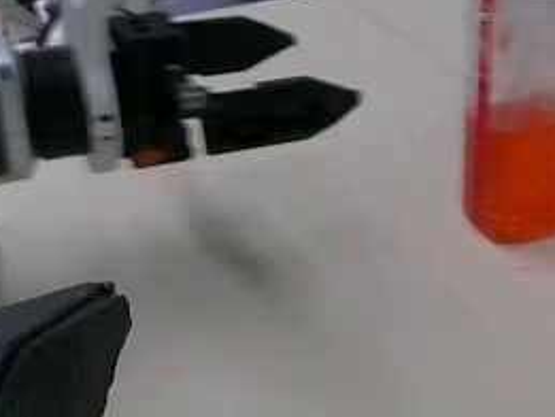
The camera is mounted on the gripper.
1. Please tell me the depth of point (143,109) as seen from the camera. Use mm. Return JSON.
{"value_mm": 348}
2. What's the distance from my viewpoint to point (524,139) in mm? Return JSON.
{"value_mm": 377}
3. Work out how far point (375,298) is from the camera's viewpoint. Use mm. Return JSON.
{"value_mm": 375}
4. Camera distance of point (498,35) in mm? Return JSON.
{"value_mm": 357}
